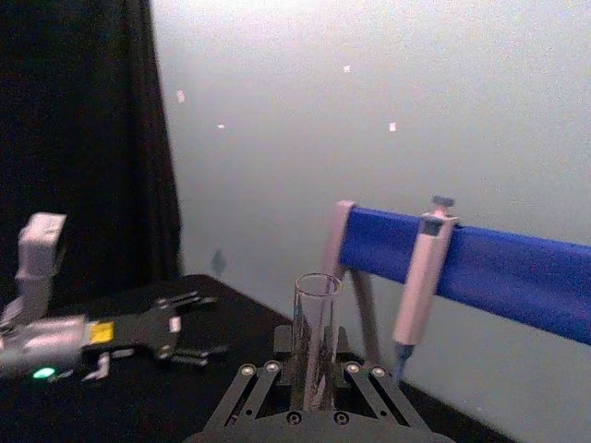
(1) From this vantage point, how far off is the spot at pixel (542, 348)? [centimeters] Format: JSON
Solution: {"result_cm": 39.4}
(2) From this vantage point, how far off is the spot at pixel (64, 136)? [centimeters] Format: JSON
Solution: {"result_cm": 86.9}
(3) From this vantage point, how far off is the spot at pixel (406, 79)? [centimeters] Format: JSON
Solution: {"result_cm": 46.2}
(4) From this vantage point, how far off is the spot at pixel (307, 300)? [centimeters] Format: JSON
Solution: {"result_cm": 13.2}
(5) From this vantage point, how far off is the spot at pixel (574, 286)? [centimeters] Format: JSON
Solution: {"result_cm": 26.2}
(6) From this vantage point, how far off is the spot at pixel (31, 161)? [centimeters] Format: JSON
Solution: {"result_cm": 83.1}
